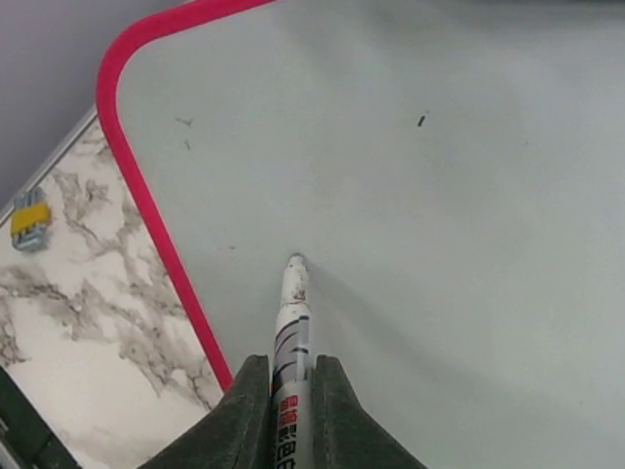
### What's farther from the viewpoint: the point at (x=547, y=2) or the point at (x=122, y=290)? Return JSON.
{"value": "point at (x=122, y=290)"}

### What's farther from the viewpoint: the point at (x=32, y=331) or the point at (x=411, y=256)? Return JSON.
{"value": "point at (x=32, y=331)"}

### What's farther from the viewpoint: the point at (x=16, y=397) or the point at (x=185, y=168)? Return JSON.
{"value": "point at (x=16, y=397)"}

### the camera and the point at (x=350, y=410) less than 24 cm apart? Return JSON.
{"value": true}

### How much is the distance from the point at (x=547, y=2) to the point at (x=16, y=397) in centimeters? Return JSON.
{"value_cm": 45.0}

